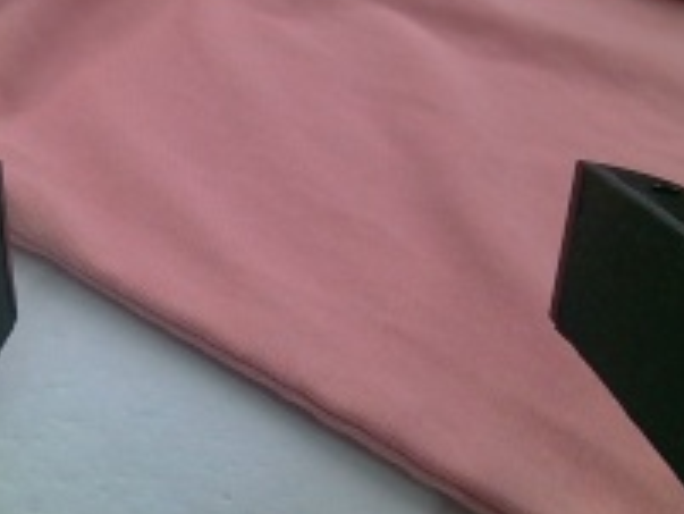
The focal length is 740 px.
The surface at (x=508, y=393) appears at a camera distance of 14.7 centimeters.
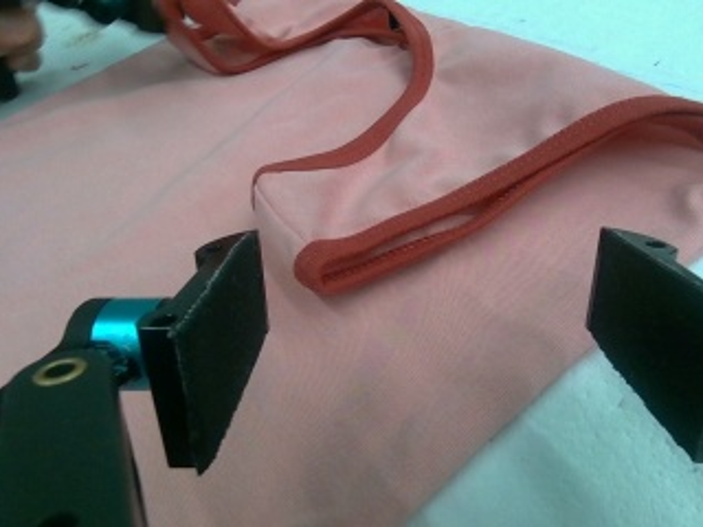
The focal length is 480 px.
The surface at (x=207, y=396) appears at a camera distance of 7.4 centimeters.
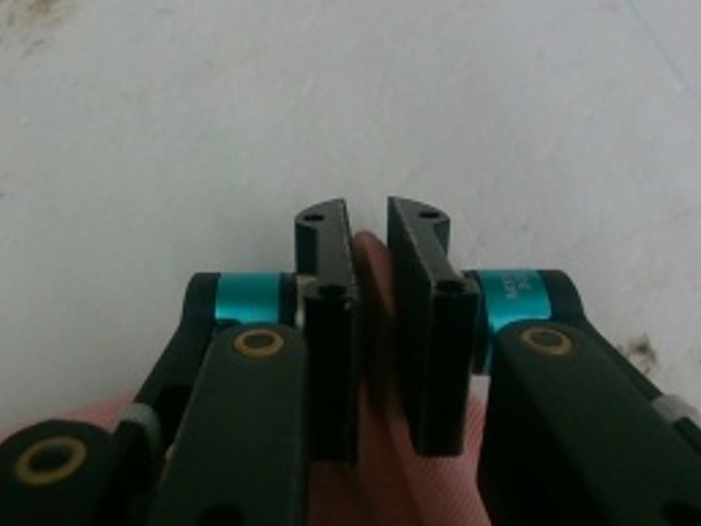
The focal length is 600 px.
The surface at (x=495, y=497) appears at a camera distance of 7.5 centimeters.
